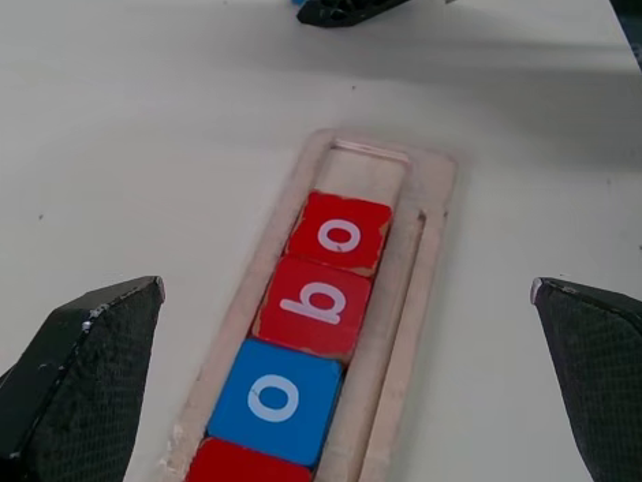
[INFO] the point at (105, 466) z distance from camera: 2.9 in
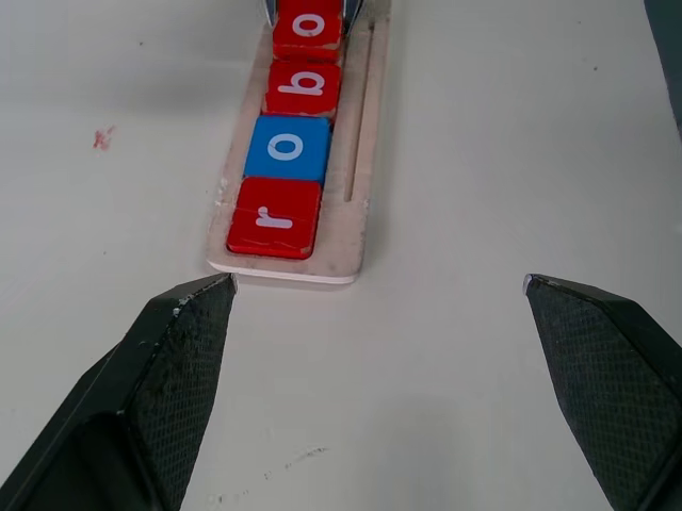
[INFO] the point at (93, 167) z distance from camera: 7.1 in
